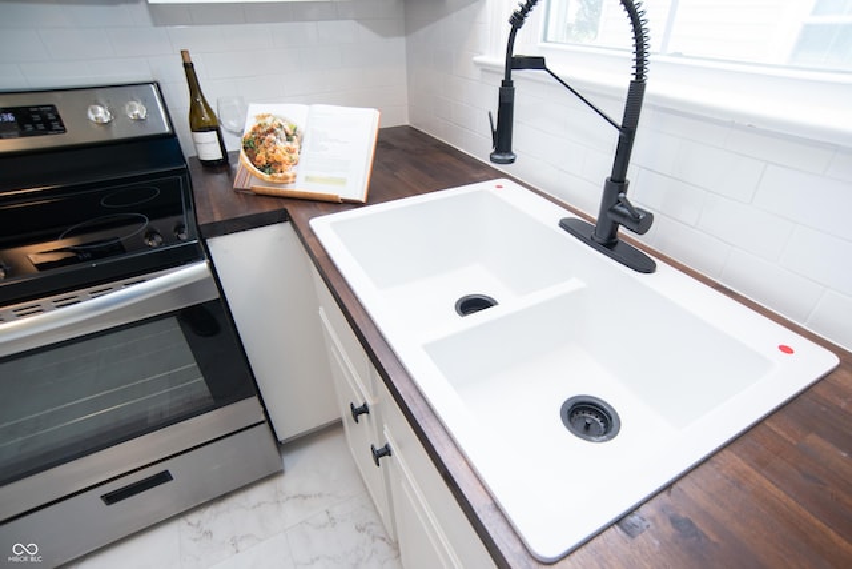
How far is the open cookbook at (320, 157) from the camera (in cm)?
112.4
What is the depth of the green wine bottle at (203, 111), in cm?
131.3
